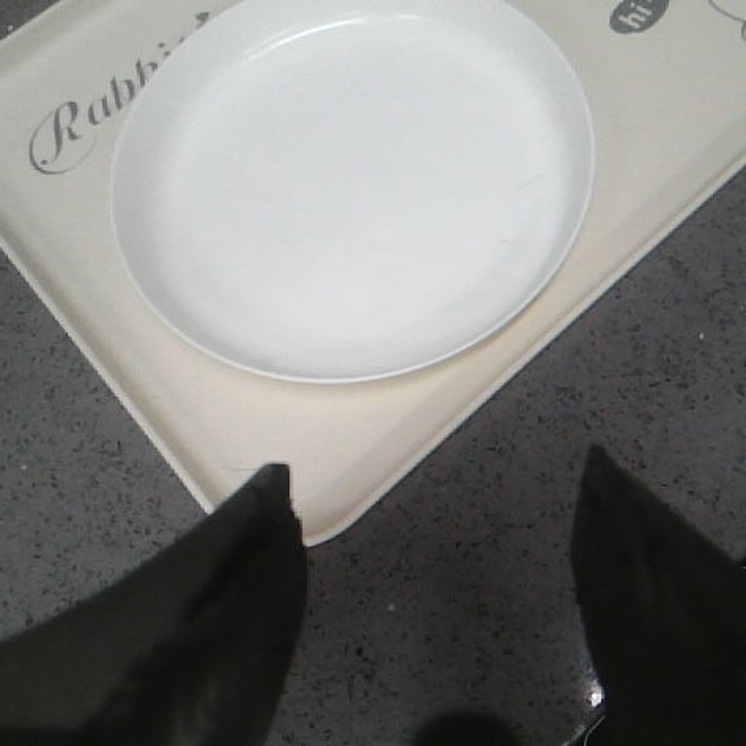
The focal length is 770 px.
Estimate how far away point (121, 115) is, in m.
0.338
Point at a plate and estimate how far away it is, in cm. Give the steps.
Position in the image: (351, 180)
Opposite edges: (110, 191), (590, 191)
Size in pixels = 590 - 110 = 480 px
True size ≈ 18.3 cm
Distance from the camera = focal length * true size / size in pixels = 770 * 18.3 / 480 = 29.4 cm
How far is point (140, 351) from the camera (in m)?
0.294
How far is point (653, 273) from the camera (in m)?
0.290
